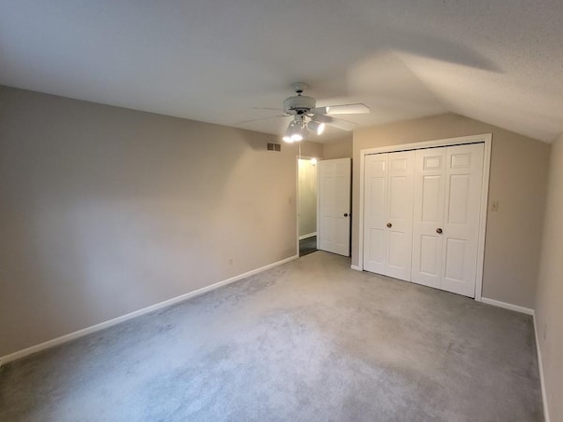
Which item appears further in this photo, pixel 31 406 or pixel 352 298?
pixel 352 298

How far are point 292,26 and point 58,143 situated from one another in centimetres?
252

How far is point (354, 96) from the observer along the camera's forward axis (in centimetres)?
255

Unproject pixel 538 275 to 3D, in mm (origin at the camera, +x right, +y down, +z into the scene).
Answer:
(2827, 708, 2728)

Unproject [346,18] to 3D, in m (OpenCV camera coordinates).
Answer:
(0.34, -1.01, 1.32)

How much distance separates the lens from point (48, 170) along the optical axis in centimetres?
244

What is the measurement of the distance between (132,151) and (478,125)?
13.7ft

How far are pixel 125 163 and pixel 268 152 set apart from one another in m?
2.29

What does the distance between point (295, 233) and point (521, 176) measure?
3.49m

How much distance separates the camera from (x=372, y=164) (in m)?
4.09

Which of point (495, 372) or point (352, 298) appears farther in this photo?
point (352, 298)

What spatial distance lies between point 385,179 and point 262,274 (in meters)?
2.58

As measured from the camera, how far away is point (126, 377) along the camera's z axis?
2.10 m

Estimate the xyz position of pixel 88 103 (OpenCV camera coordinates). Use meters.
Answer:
(-2.01, -1.11, 2.63)

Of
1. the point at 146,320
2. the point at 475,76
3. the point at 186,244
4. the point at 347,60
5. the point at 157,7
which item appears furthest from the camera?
the point at 186,244

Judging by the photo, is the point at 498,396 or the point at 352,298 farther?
the point at 352,298

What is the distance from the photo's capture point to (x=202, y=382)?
202cm

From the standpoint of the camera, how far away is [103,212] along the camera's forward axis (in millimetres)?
2796

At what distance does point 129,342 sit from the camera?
2574 mm

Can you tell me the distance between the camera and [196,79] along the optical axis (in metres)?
2.15

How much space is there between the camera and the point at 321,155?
18.2 feet

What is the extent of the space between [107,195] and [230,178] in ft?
5.39

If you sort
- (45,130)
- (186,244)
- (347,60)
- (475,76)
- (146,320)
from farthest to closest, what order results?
(186,244) → (146,320) → (45,130) → (347,60) → (475,76)
